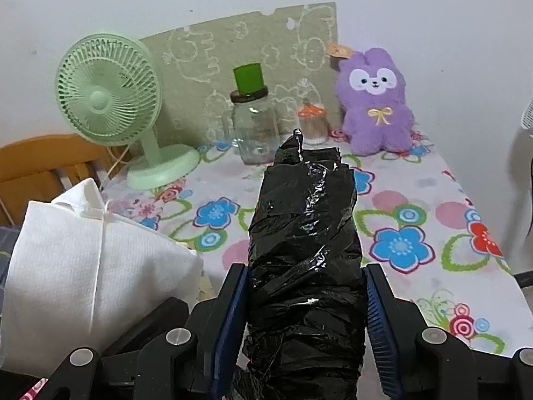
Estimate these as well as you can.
A grasp on the purple plush near [377, 118] requires a jaw opening of about 118 millimeters.
Measured from the camera, the green fan near [109, 84] is 456 millimeters away.
